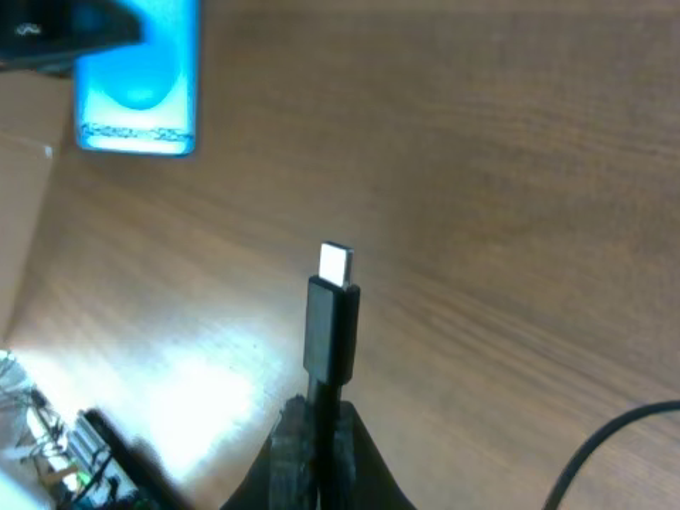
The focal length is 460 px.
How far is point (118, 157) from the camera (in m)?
0.72
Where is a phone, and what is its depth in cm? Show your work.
Position in the image: (135, 82)
Opposite edges: (75, 75), (197, 78)
Apparent size = √((197 − 75)² + (78 − 75)²) = 122 px
True size ≈ 7.9 cm
Distance = focal length × true size ÷ apparent size = 460 × 7.9 ÷ 122 = 29.8 cm
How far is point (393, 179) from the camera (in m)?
0.42
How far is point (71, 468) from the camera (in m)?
0.64
